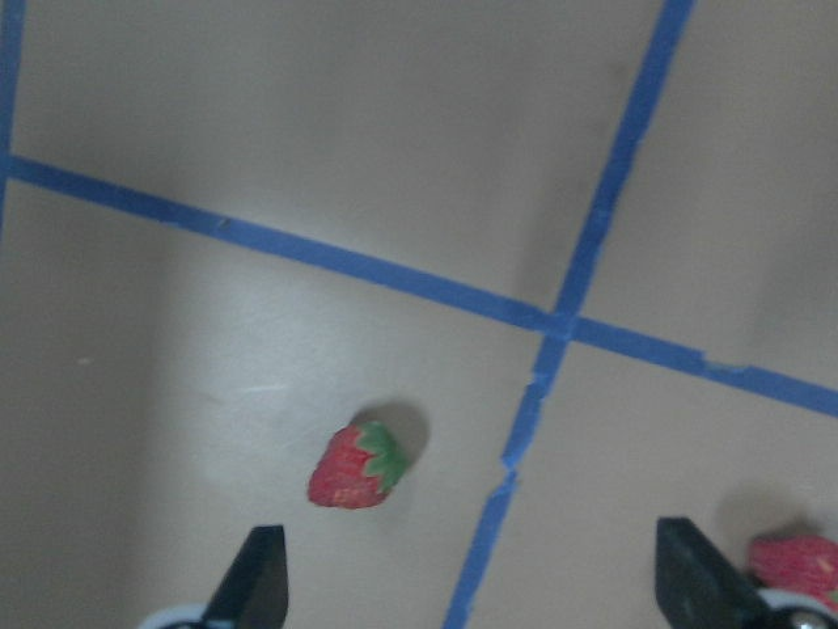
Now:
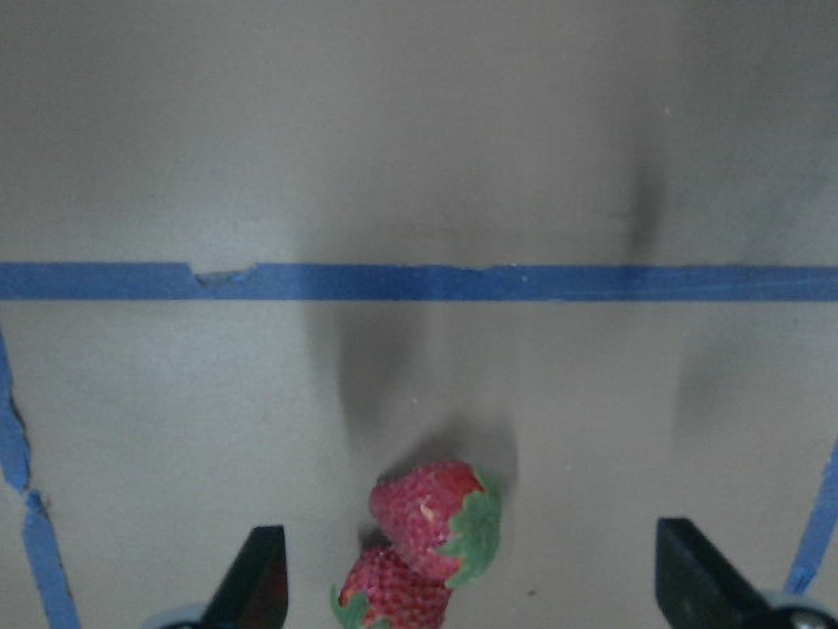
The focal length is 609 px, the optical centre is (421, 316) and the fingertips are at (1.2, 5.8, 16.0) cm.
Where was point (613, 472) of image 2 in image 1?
out of view
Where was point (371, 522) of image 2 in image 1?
[745, 564]
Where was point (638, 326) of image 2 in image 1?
out of view
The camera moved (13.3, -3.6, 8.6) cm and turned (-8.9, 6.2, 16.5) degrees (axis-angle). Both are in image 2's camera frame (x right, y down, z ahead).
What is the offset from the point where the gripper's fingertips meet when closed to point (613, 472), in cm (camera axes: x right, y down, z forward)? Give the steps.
Match in image 1: out of view, so can't triangulate
Depth ≈ 18.1 cm
Right of the camera = (x - centre x) * depth / focal length = (613 - 421) * 18.1 / 609 = 5.7 cm
Down from the camera = (y - centre y) * depth / focal length = (472 - 316) * 18.1 / 609 = 4.6 cm
Offset = (right, down, depth) - fingertips = (5.7, 4.6, 18.1) - (1.2, 5.8, 16.0) = (4.5, -1.2, 2.1) cm
Between the fingers? no
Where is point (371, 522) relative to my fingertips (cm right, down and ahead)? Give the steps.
Match in image 1: (745, 564)
Lens distortion: small
Corrected for the turn = (745, 564) rotated by (8.9, -6.2, -16.5) degrees = (694, 368)
Parallax in x = 694 - 371 = 323 px
Pixels from centre = 694 - 421 = 273 px
Depth = (focal length * move right - pixels from centre * move ahead) / parallax = (609 * 13.3 - 273 * 8.6) / 323 = (8099.7 - 2347.8) / 323 = 5751.9 / 323 = 17.8 cm
Right of the camera = (x - centre x) * depth / focal length = (371 - 421) * 17.8 / 609 = -1.5 cm
Down from the camera = (y - centre y) * depth / focal length = (522 - 316) * 17.8 / 609 = 6.0 cm
Offset = (right, down, depth) - fingertips = (-1.5, 6.0, 17.8) - (1.2, 5.8, 16.0) = (-2.7, 0.2, 1.8) cm
Between the fingers? no
